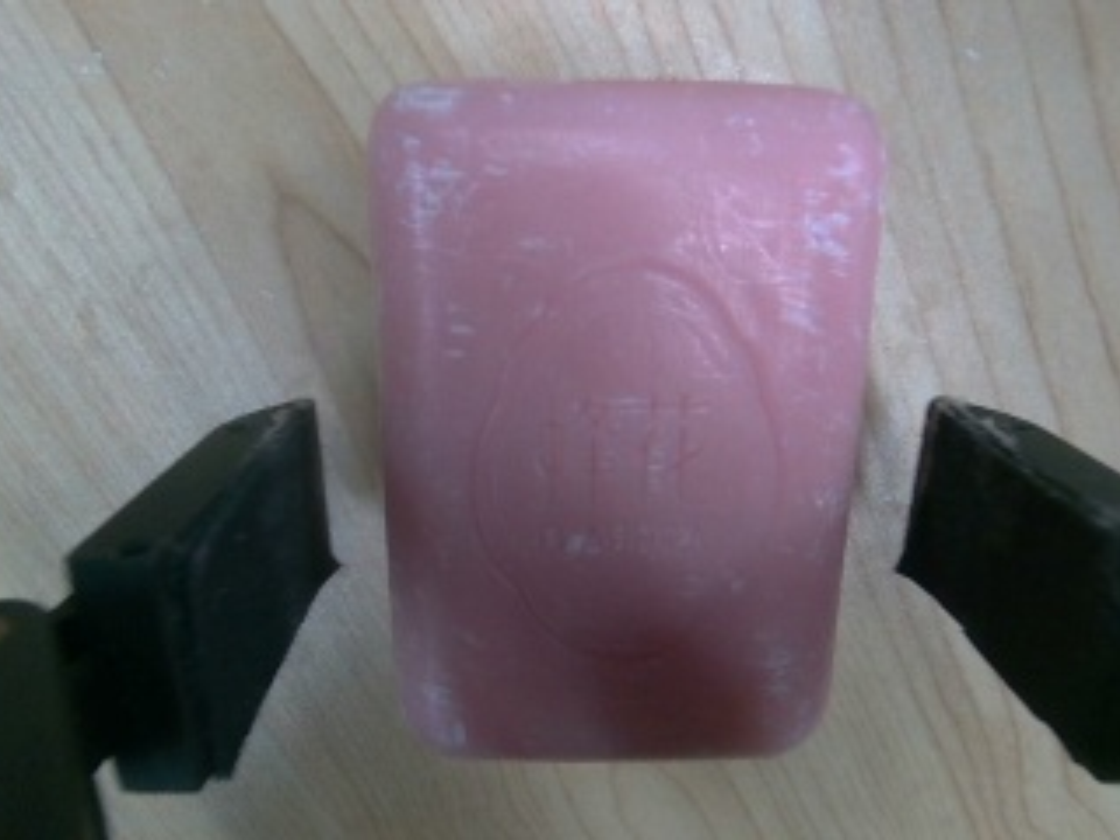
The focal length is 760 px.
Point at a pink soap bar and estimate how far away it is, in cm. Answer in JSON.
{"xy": [624, 421], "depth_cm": 7.6}
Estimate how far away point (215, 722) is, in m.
0.063
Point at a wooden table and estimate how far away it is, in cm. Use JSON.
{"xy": [61, 211], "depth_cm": 9.8}
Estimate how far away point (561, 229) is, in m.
0.072
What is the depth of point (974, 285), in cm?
10.1
